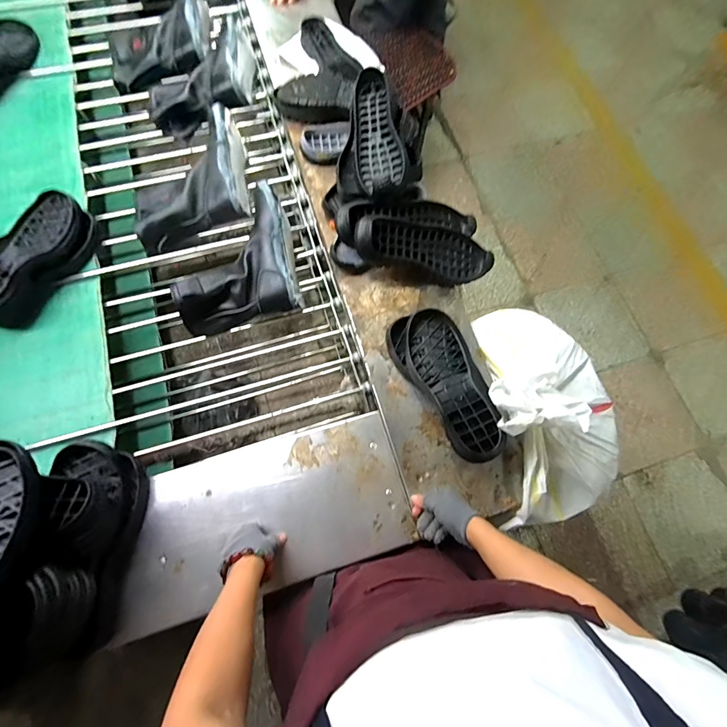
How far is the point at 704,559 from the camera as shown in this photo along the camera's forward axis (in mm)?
1425

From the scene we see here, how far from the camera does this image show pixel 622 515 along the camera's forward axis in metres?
1.45

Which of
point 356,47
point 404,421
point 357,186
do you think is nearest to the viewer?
point 404,421

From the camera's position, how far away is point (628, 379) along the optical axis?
1637 millimetres

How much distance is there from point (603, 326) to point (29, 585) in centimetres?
200.9

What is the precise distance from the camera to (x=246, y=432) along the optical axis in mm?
857

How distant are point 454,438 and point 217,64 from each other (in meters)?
1.09

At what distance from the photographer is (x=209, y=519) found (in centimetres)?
66.1

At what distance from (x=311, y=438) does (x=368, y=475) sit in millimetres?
127

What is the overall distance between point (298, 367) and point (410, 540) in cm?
98.3

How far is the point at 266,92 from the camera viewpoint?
3.475 ft

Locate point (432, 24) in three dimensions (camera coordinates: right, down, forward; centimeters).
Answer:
(29.0, -142.3, 157.8)

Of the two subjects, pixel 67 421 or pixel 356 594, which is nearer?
pixel 356 594

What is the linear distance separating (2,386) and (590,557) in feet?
6.03

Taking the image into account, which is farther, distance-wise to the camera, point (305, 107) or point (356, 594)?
point (305, 107)

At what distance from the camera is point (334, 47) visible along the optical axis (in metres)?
1.05

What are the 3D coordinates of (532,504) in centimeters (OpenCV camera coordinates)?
(31.2, 26.1, 69.5)

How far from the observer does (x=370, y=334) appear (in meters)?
0.78

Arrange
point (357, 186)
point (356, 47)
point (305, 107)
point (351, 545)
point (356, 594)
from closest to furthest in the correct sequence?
point (356, 594)
point (351, 545)
point (357, 186)
point (305, 107)
point (356, 47)

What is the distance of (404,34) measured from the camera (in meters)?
1.51

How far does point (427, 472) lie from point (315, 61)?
1.10m

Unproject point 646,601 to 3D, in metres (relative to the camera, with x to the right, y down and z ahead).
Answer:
(1.036, 0.869, 1.375)

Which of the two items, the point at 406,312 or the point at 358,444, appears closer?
the point at 358,444
